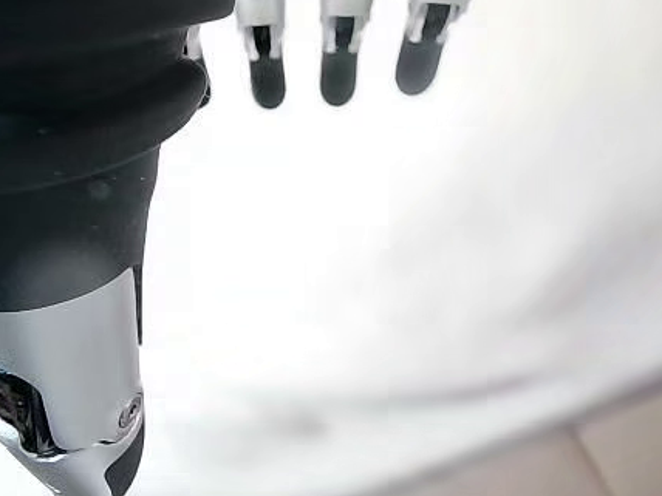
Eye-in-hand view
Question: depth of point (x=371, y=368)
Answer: Point (x=371, y=368) sits about 39.9 cm away.

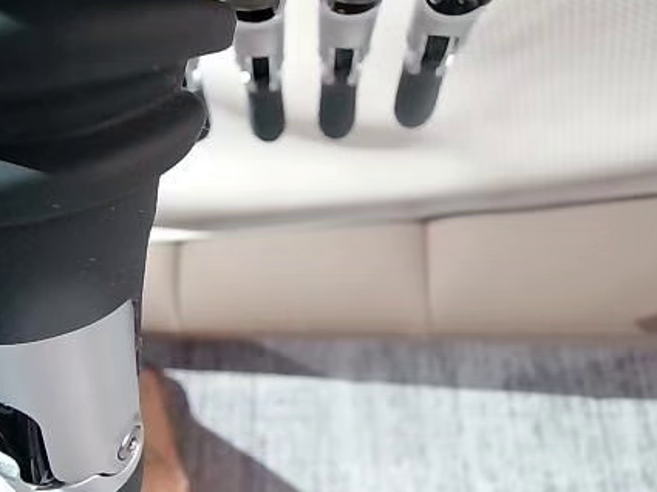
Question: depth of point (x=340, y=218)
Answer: Point (x=340, y=218) sits about 38.9 cm away.

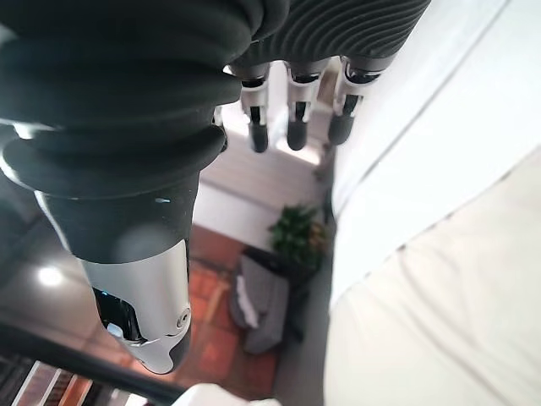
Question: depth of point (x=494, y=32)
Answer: Point (x=494, y=32) sits about 65.0 cm away.

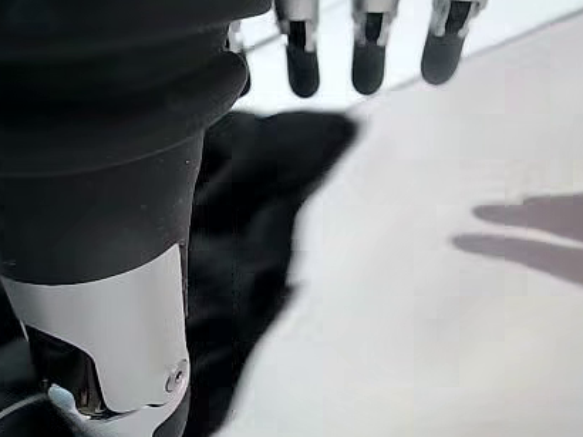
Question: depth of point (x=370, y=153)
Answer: Point (x=370, y=153) sits about 30.6 cm away.

